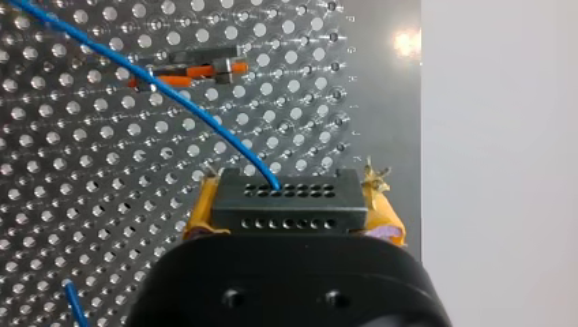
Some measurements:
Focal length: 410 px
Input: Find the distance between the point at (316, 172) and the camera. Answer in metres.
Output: The depth is 0.317m.
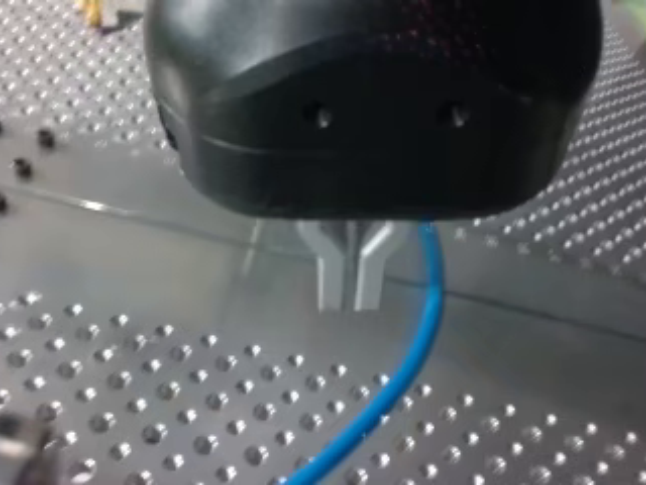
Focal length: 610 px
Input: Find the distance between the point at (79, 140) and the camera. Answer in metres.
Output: The depth is 0.353m.
